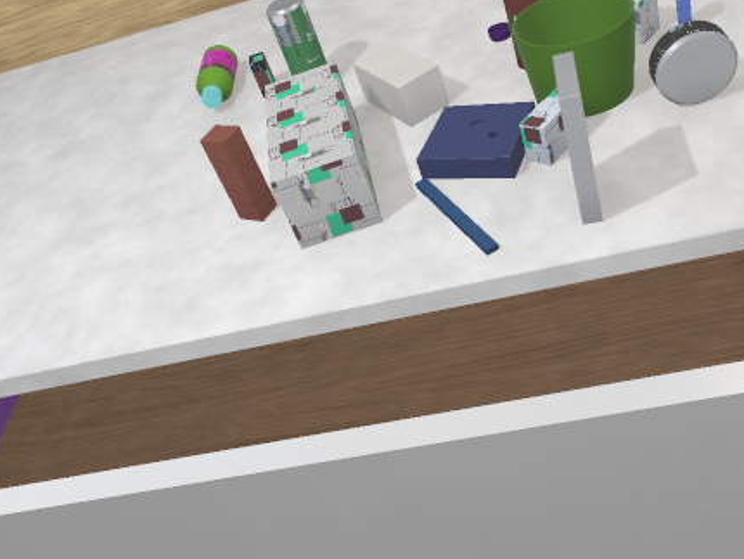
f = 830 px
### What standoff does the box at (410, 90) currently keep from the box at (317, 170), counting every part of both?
Approximately 3.6cm

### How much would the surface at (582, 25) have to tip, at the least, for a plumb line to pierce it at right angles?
Approximately 84°

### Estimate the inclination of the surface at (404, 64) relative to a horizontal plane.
Approximately 0°

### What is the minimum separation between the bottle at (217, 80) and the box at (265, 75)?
Approximately 4.3cm

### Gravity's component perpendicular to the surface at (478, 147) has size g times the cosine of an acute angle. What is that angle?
Approximately 0°

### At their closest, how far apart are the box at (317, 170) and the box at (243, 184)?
Approximately 2.4cm

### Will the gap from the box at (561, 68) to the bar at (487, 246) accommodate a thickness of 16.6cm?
No

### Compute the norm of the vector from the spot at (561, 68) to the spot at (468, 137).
Approximately 19.3cm

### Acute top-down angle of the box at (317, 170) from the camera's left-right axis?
Approximately 82°

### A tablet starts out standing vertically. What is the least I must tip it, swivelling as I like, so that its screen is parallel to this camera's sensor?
Approximately 39°

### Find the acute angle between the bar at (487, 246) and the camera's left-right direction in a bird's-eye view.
Approximately 65°

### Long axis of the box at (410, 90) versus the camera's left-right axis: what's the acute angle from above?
Approximately 59°

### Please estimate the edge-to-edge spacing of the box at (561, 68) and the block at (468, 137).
Approximately 6.5cm

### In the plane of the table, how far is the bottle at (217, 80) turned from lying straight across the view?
Approximately 88°

